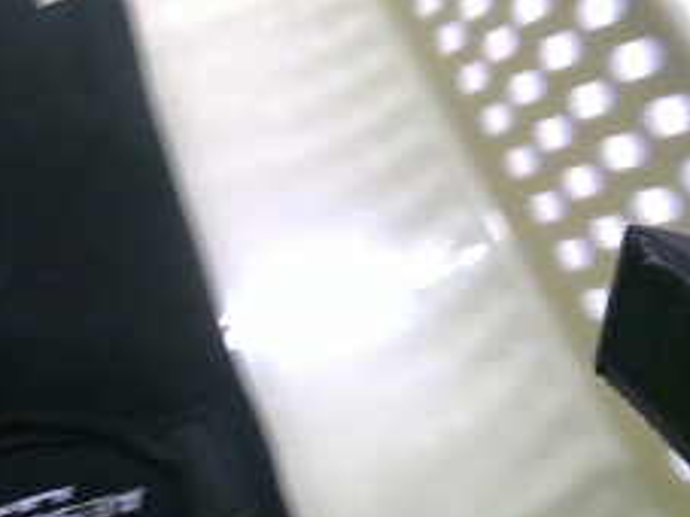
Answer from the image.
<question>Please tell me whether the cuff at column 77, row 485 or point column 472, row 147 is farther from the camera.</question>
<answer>point column 472, row 147</answer>
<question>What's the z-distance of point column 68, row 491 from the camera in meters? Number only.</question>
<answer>0.123</answer>
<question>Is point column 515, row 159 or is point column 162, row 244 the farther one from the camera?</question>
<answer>point column 515, row 159</answer>
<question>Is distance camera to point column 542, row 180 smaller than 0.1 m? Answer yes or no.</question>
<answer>no</answer>
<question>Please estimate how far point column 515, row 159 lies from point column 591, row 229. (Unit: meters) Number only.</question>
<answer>0.030</answer>
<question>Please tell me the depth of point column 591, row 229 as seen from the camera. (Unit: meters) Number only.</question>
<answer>0.186</answer>
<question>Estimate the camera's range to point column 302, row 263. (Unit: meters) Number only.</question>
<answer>0.187</answer>
